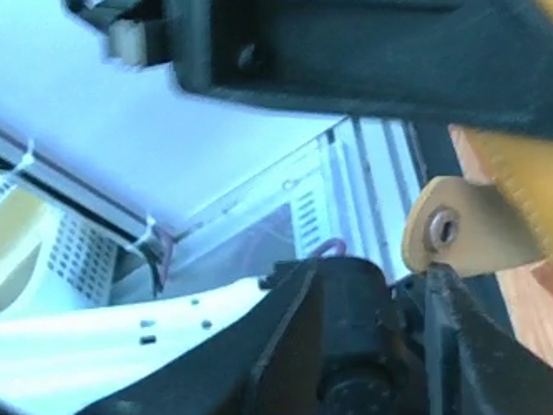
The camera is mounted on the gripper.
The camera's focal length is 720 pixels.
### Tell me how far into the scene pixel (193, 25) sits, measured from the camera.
approximately 14.4 centimeters

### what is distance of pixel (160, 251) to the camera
approximately 76.1 centimeters

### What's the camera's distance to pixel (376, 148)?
approximately 64.4 centimeters

